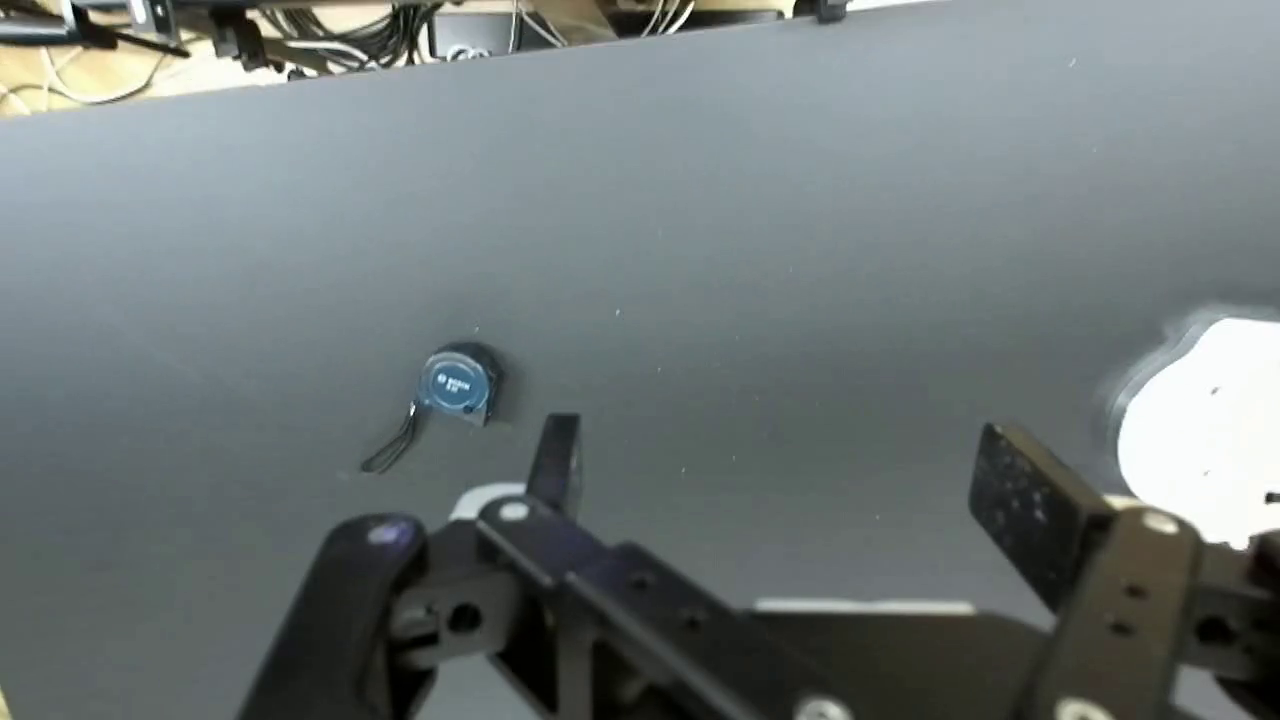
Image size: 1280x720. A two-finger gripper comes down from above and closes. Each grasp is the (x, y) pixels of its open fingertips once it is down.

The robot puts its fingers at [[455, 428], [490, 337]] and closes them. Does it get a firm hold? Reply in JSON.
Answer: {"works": true}

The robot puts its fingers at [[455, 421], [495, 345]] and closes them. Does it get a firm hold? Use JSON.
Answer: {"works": true}

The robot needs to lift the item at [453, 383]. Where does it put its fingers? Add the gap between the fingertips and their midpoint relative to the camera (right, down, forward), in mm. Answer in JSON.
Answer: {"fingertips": [[428, 344], [505, 417]], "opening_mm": 90, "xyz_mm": [-152, 15, 627]}

